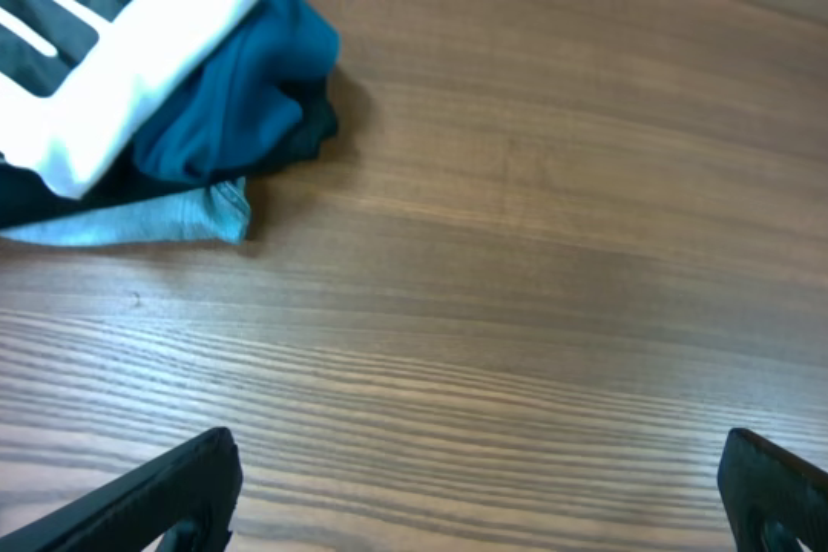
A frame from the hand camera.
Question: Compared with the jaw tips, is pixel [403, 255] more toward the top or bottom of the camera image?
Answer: top

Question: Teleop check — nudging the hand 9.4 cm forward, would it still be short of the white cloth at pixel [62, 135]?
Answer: yes

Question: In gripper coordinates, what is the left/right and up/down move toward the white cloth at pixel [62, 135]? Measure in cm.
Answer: left: 23.2 / up: 2.3

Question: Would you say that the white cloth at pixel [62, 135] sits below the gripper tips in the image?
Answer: no

